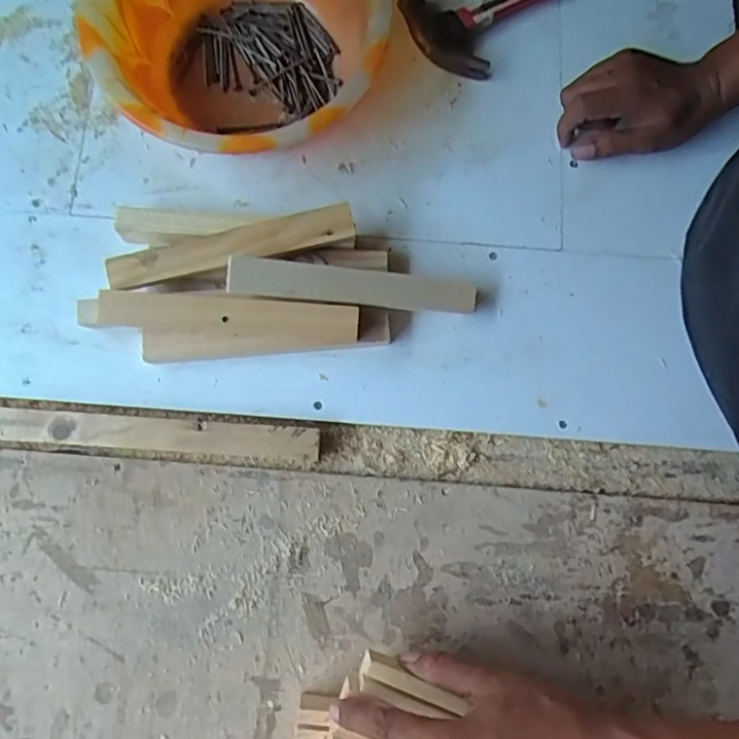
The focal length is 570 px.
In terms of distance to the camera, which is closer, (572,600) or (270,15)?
(572,600)

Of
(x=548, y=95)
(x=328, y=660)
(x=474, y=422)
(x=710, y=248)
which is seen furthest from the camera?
(x=548, y=95)

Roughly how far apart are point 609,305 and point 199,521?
14.70 inches

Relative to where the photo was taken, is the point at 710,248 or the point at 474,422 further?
the point at 474,422

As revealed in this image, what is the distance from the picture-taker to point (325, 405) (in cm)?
45.4

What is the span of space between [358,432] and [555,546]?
6.83 inches

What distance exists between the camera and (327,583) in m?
0.429

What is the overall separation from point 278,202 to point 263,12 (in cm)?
18.1

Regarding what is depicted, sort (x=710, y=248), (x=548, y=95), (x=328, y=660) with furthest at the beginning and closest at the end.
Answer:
(x=548, y=95) → (x=328, y=660) → (x=710, y=248)

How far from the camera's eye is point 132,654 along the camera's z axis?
1.343ft

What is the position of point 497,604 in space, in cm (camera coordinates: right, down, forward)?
(9.5, 17.6, 43.7)

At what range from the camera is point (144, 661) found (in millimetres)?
409

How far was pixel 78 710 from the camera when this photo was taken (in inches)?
15.72

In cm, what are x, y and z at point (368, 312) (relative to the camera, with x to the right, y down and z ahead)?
(-0.2, -4.4, 43.8)

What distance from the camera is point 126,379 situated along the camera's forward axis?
1.454 feet

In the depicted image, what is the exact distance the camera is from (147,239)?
0.453 m

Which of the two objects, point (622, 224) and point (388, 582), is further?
point (622, 224)

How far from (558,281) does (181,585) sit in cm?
38.6

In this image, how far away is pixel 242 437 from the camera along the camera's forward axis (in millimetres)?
431

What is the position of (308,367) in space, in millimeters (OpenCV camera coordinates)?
(-50, -2, 460)

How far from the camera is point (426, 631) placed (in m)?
0.429

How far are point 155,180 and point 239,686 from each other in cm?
41.0

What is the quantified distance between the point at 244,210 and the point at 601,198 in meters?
0.309
